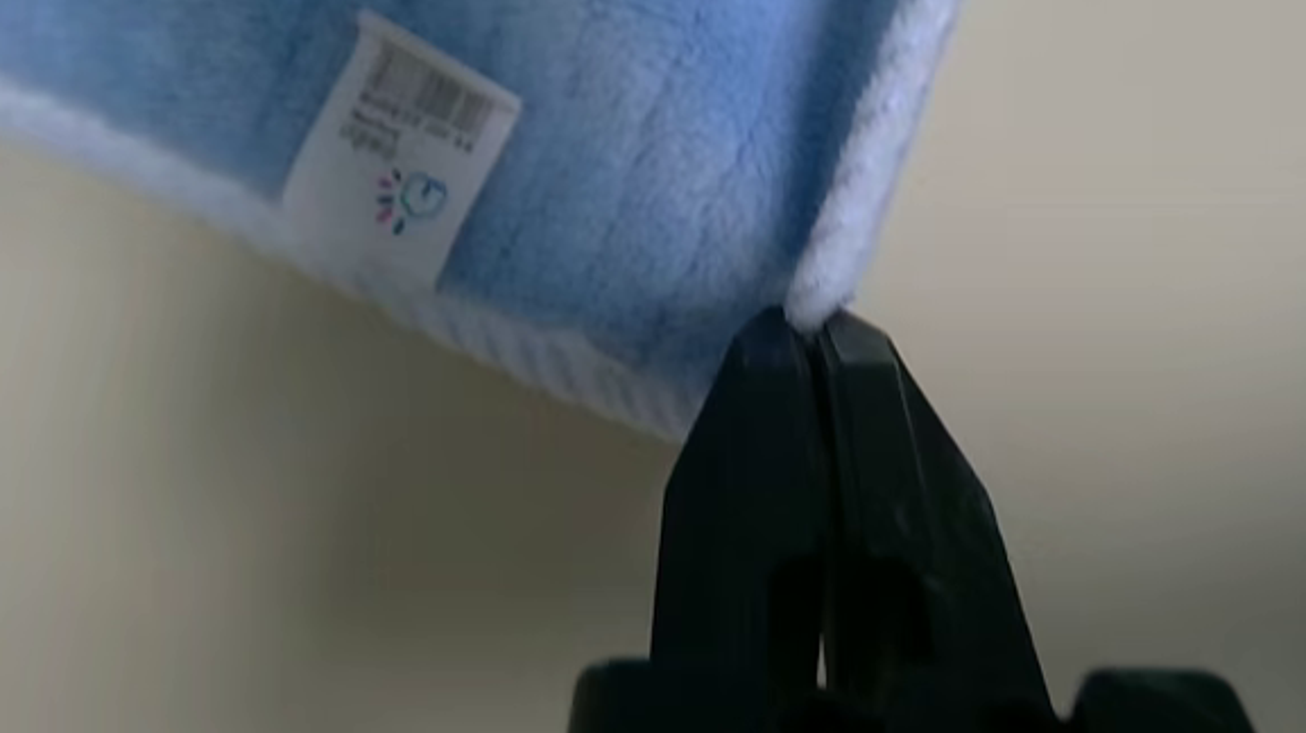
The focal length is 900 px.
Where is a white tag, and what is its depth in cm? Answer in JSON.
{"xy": [404, 152], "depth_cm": 11.5}
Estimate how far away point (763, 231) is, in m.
0.12
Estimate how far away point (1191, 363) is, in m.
0.15
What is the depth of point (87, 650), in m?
0.14
